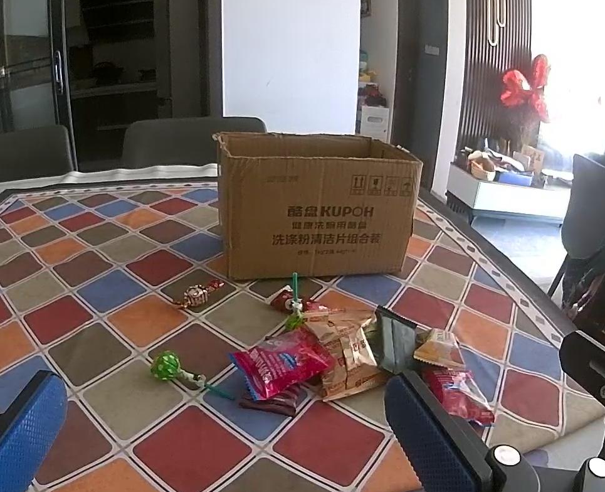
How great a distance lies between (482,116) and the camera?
2.599 m

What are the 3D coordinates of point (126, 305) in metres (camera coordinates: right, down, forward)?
(-0.194, 0.066, 0.394)

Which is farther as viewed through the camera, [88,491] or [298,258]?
[298,258]

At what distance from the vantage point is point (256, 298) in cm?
43.3

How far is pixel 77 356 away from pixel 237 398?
0.164m

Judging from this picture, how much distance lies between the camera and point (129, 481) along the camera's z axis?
212mm

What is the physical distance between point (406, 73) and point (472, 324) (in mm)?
3640

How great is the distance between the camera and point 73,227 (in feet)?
1.826

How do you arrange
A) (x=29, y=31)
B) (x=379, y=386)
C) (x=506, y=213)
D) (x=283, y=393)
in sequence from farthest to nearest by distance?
(x=506, y=213)
(x=29, y=31)
(x=379, y=386)
(x=283, y=393)

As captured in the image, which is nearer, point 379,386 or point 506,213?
point 379,386

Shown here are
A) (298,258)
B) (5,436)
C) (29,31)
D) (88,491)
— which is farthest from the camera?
(29,31)

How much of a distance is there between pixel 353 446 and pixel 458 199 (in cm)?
266.9

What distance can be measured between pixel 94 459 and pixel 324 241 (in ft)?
1.085

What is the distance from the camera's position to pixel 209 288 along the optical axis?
16.50 inches

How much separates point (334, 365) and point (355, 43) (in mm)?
1606

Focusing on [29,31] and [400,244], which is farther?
[29,31]

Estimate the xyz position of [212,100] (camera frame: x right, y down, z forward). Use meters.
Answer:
(-0.363, -0.626, 1.530)

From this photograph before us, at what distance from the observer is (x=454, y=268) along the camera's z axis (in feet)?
1.758

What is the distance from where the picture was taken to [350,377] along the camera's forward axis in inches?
12.42

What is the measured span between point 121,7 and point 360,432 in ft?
12.570

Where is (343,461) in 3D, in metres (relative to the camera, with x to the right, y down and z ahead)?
(0.036, 0.156, 0.253)

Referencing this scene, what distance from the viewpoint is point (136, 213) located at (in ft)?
2.057

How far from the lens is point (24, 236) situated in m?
0.515
